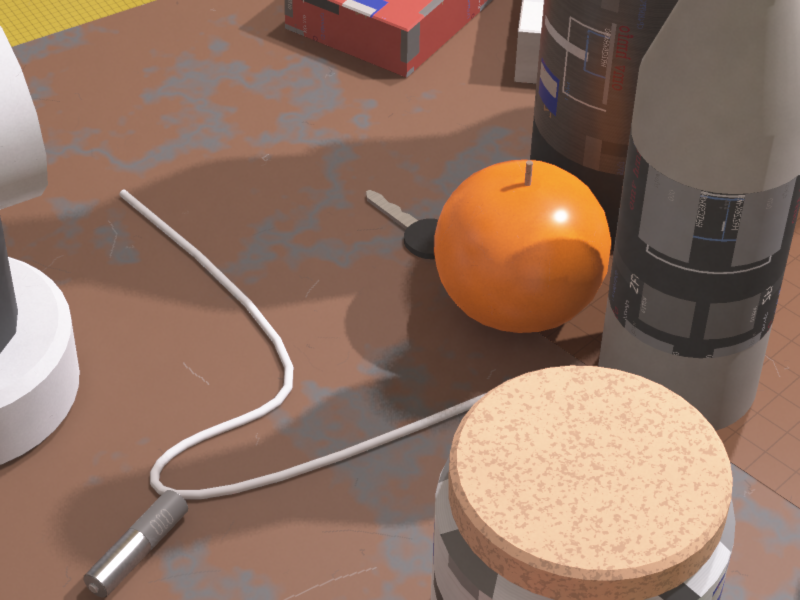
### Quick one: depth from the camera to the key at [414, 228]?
0.710 m

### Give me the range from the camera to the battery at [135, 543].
0.581 m

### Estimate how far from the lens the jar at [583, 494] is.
0.479 m

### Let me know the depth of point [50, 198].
0.725 m

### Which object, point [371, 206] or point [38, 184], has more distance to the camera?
Point [371, 206]

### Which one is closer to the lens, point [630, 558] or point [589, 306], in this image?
Point [630, 558]

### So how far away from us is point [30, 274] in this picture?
0.639 m

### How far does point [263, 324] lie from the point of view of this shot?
0.668 m

